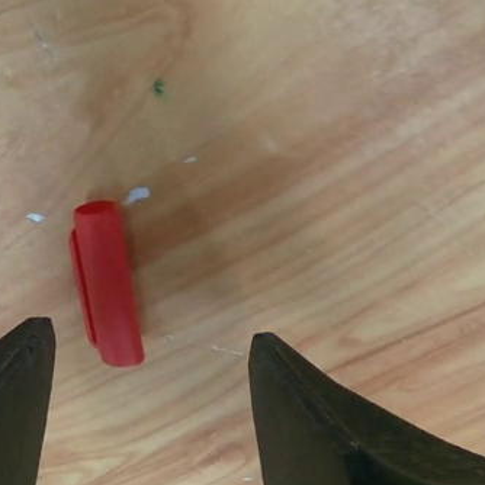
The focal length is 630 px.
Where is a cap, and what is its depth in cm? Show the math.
Location: (106, 282)
Edge pixels: (92, 201), (120, 367)
Size in the image = √((120 − 92)² + (367 − 201)²) = 168 px
True size ≈ 4.4 cm
Distance from the camera = focal length × true size / size in the image = 630 × 4.4 / 168 = 16.5 cm
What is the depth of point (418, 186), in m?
0.146
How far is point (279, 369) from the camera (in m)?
0.113
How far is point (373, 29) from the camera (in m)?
0.132
